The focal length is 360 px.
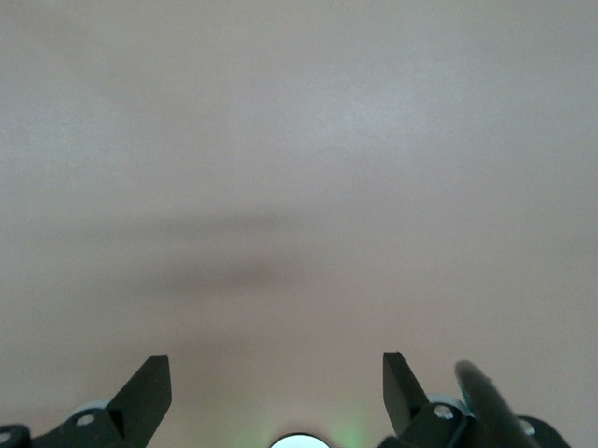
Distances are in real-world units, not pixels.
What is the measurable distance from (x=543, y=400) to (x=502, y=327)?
185 millimetres

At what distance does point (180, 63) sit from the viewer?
60.0 cm

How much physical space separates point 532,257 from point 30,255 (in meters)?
0.925

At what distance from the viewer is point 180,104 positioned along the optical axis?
612 millimetres

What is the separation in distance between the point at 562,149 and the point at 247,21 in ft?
1.901

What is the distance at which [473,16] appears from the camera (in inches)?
23.01

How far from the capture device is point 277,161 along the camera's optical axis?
0.629m

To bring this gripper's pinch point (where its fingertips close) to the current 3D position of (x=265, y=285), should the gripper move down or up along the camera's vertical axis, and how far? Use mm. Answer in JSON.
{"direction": "down", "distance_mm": 51}

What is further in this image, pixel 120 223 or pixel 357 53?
pixel 120 223

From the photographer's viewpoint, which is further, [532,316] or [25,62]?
[532,316]

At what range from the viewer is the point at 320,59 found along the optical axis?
598mm

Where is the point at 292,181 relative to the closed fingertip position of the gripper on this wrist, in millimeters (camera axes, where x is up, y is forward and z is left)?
(137, 472, 4)

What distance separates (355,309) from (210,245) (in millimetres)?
293

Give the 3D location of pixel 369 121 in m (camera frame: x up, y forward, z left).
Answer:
(0.177, 0.616, -0.116)

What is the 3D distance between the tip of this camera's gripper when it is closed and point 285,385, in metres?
0.602

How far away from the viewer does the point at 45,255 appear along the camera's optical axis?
0.662m

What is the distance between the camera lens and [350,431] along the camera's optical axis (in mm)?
727

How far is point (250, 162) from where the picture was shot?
63.0cm

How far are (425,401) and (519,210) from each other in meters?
0.642

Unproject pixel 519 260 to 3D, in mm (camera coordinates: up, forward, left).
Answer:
(-65, 660, -400)

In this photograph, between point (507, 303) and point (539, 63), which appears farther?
point (507, 303)

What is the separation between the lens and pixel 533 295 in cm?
67.2

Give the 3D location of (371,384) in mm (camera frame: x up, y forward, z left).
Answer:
(-312, 708, -138)

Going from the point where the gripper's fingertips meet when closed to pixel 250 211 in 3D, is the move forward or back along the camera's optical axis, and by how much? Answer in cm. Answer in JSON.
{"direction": "forward", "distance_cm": 48.2}

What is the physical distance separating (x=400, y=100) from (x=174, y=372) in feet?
2.161
